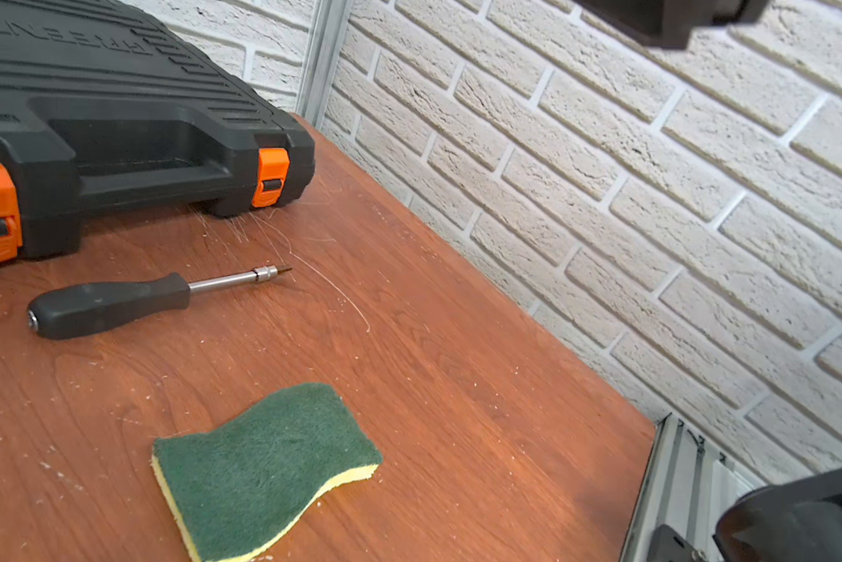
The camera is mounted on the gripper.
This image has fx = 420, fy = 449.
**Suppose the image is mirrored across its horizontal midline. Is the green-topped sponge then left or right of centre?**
Left.

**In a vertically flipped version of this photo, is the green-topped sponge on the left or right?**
Left.

